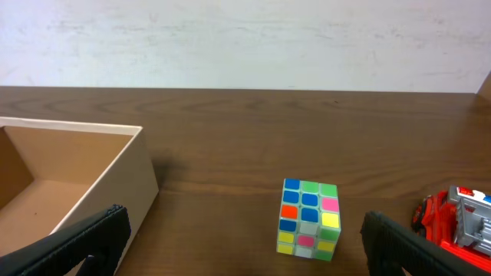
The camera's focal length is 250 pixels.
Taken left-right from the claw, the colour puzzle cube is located 6.0 cm to the right.
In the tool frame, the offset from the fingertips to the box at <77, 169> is 21.4 cm to the left, 10.0 cm down and 19.9 cm forward.
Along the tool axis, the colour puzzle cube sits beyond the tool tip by 10.1 cm.
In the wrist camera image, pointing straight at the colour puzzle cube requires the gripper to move down.
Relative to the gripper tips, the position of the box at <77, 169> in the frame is higher.
